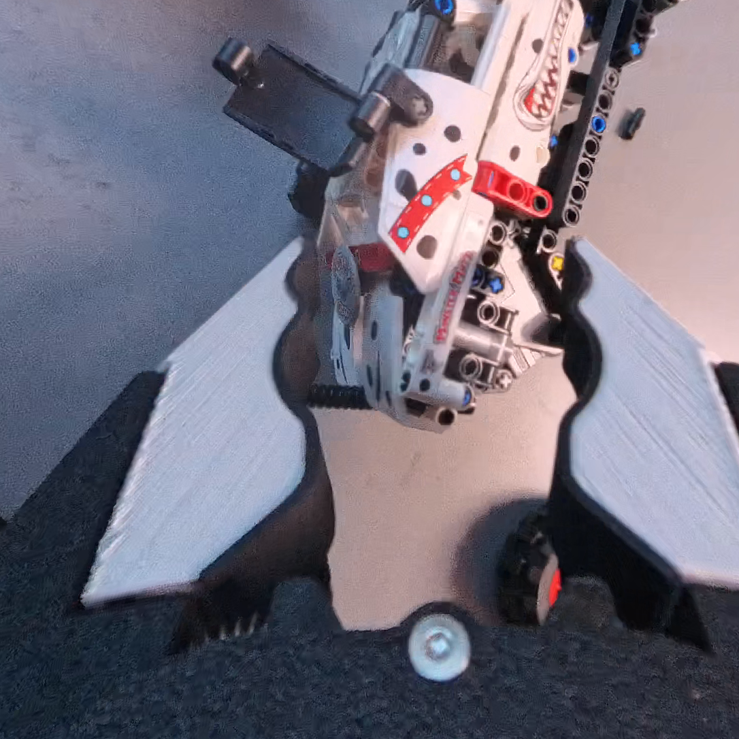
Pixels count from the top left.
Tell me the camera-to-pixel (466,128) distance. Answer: 121 millimetres.
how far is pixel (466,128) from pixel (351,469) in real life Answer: 127 millimetres.
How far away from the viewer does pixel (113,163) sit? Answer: 201 millimetres.
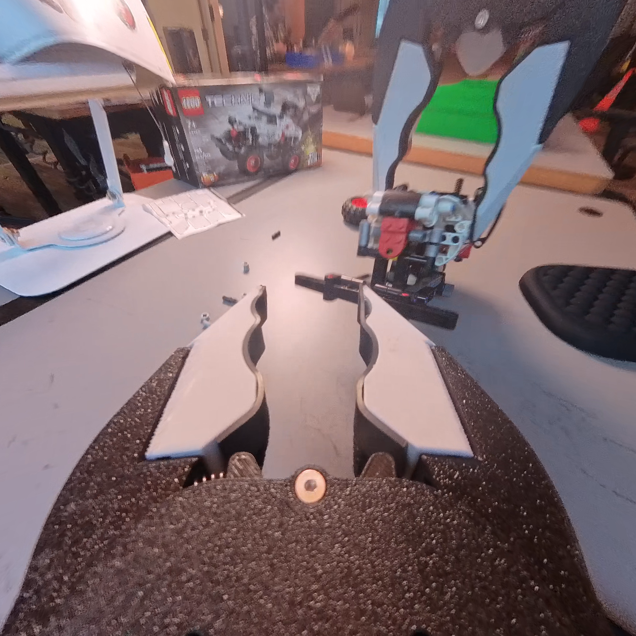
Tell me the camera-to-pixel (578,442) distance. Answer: 186 millimetres.
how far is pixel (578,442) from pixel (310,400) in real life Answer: 189 millimetres.
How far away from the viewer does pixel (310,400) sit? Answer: 202 millimetres.
